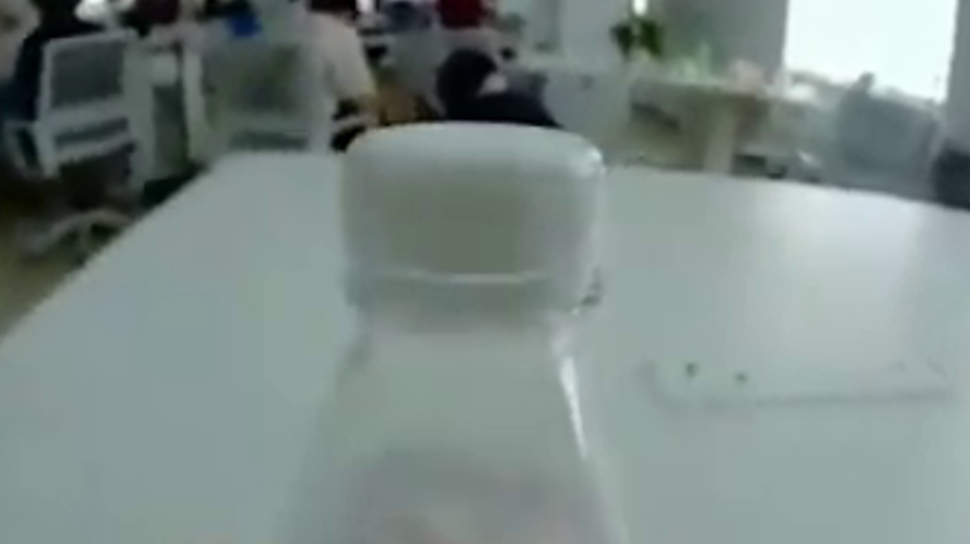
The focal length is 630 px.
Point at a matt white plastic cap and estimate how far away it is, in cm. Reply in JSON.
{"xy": [462, 216], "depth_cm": 6.7}
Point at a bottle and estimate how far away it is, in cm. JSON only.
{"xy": [457, 533], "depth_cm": 7.5}
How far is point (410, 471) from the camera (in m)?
0.076
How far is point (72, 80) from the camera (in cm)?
197.4
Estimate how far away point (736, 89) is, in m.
2.874
